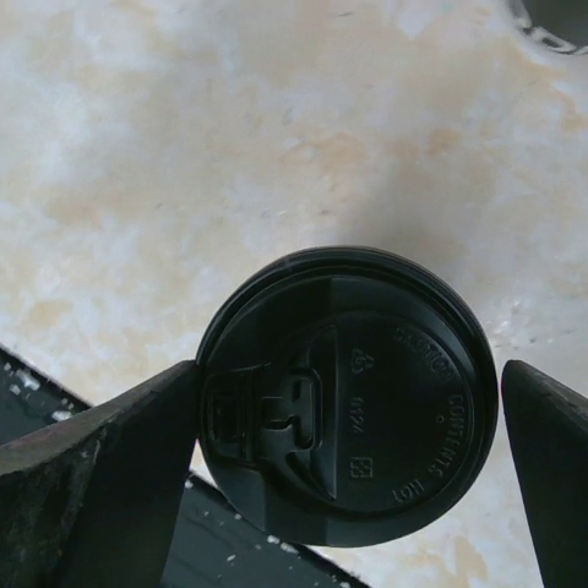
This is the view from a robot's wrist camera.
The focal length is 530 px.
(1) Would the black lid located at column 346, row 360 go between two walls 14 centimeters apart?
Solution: Yes.
